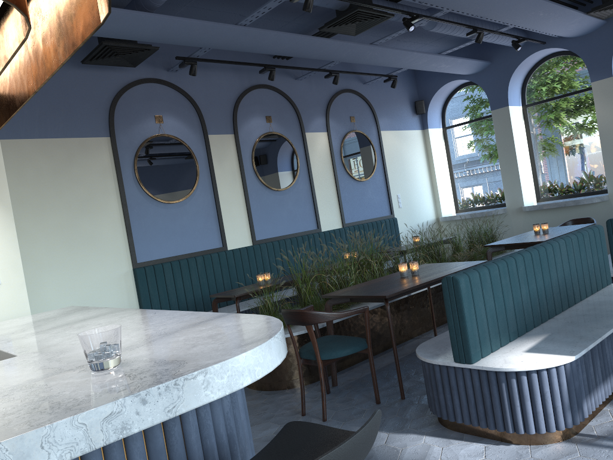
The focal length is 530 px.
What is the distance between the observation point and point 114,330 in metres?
1.38

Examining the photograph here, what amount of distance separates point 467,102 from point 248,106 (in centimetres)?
460

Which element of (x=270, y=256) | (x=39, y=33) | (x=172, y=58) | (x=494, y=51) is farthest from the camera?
(x=494, y=51)

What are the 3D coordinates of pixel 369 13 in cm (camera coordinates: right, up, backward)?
(68, 236, -578)

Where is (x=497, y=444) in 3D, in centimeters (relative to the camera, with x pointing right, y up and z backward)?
(105, -118, -292)

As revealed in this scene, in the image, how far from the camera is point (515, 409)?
2.83m

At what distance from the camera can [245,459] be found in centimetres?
166

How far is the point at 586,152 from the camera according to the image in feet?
27.9

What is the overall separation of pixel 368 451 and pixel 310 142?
7213 mm

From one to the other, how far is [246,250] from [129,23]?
3228mm

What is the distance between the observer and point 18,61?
2.63 meters

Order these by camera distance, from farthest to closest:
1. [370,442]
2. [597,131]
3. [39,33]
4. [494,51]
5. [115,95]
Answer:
1. [494,51]
2. [597,131]
3. [115,95]
4. [39,33]
5. [370,442]

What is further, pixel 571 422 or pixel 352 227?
pixel 352 227

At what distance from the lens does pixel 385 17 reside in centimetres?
589

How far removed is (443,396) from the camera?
316cm

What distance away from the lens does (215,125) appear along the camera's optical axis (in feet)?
23.1

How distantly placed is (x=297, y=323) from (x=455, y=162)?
7484mm

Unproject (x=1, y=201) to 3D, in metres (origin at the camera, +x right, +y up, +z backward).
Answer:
(-2.22, 0.21, -3.86)

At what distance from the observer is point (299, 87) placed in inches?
319

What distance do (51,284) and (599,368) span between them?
16.4 ft

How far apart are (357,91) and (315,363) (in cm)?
617

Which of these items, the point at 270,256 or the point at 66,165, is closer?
the point at 66,165
